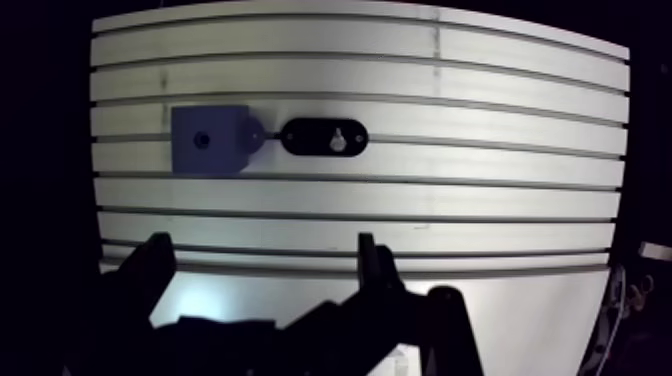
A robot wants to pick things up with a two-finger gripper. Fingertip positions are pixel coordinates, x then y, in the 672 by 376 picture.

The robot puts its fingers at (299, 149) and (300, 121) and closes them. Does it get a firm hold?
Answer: No

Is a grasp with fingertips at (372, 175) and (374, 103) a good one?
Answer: No

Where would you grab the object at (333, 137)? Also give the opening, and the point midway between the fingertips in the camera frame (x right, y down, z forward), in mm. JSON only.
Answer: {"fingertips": [[309, 172], [311, 101]], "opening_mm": 87, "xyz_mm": [-26, -74, 460]}

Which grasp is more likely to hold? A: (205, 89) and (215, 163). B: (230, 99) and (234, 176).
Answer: B

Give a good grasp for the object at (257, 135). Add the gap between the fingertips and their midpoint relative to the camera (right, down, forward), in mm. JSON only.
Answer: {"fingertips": [[218, 99], [219, 176]], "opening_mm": 90, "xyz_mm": [-130, -69, 423]}

